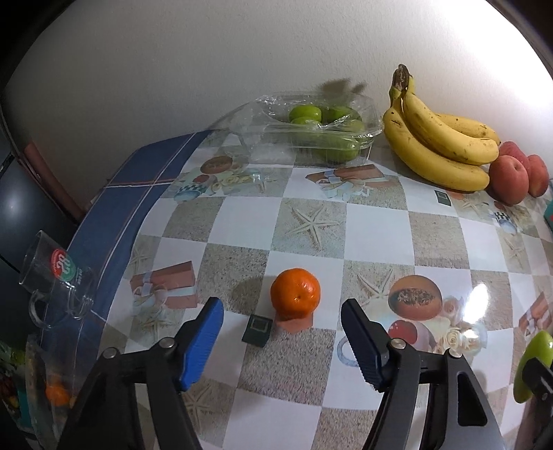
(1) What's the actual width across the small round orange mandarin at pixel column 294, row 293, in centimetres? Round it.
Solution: Around 4 cm across.
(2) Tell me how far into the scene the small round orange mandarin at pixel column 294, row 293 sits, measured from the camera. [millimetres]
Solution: The small round orange mandarin at pixel column 294, row 293 sits about 141 mm away.
